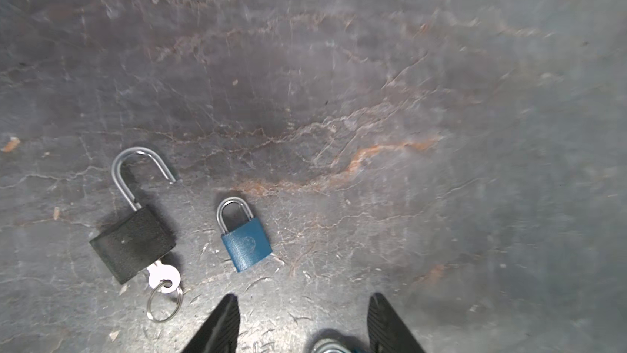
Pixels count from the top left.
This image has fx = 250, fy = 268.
In terms of the image's left and right, which way does the blue padlock @ (246, 243) go to reach the open-shackled black padlock @ (133, 244)?
a) left b) right
a
Does pushing the gripper 60 millimetres ahead make its fingertips overshoot the open-shackled black padlock @ (133, 244)?
a) Yes b) No
a
